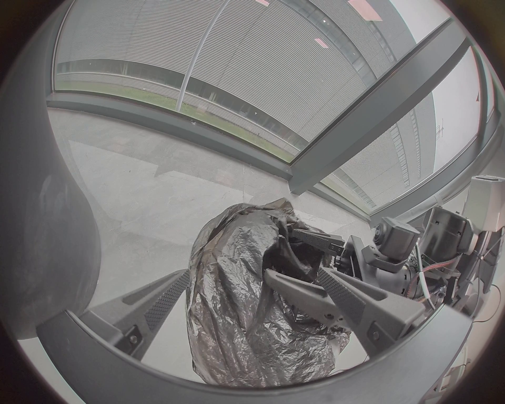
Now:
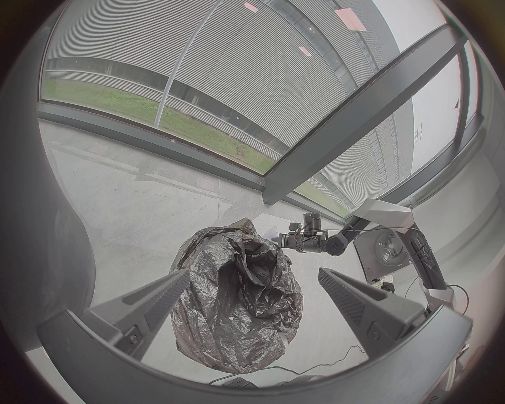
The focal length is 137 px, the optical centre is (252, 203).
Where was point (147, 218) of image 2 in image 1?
[164, 202]
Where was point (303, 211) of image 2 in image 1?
[331, 205]
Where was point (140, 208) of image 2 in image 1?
[157, 191]
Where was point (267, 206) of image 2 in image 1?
[294, 196]
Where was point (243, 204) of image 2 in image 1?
[269, 192]
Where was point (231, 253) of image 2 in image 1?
[276, 235]
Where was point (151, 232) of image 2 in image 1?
[168, 217]
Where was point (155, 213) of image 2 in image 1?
[174, 197]
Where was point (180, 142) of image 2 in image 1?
[202, 124]
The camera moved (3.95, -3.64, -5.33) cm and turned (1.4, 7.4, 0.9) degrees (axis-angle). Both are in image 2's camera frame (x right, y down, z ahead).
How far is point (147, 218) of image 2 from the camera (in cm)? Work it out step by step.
In image 1: (164, 202)
Lens distortion: too large to triangulate
Depth by eye ≈ 34.2 cm
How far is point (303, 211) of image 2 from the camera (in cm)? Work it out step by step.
In image 1: (331, 205)
Lens distortion: too large to triangulate
Depth by eye ≈ 99.0 cm
